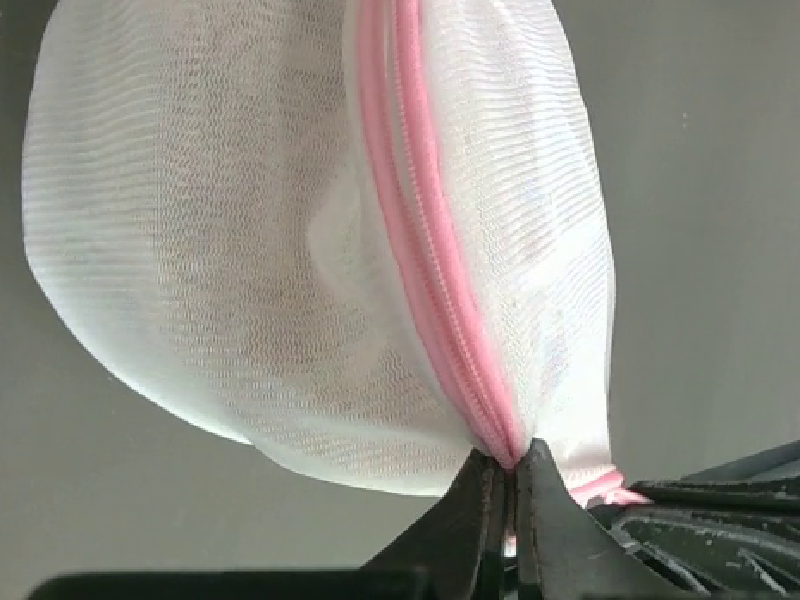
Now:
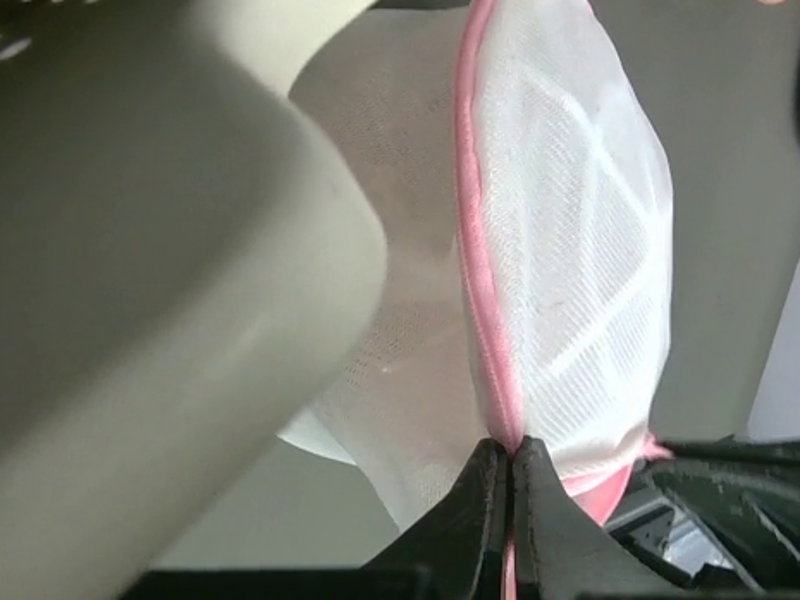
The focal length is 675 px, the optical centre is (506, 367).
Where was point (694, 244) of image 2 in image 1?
[751, 224]
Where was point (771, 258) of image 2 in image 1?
out of view
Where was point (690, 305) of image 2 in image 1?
[751, 292]
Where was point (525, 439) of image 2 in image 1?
moved
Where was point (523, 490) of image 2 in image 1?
on the gripper
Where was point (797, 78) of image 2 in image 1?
out of view
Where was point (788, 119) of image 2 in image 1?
out of view
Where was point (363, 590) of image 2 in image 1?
on the gripper
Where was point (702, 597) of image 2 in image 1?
on the gripper
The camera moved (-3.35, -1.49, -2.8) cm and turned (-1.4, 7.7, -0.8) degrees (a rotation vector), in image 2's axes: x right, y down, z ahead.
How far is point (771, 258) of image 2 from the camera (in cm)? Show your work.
Same point in image 1: out of view, so can't triangulate
Depth by eye ≈ 61.9 cm
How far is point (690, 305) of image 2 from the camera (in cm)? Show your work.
Same point in image 1: (751, 292)
Lens distortion: small
Corrected for the turn = (751, 292) rotated by (1.4, -7.7, 0.8) degrees = (654, 281)
Shift in x = 654 - 690 = -36 px
Pixels from centre = 654 - 506 = 148 px
Depth = (focal length * move right - pixels from centre * move ahead) / shift = (675 * (-3.35) - 148 * (-2.8)) / (-36) = (-2261.25 - (-414.4)) / (-36) = -1846.85 / (-36) = 51.3 cm
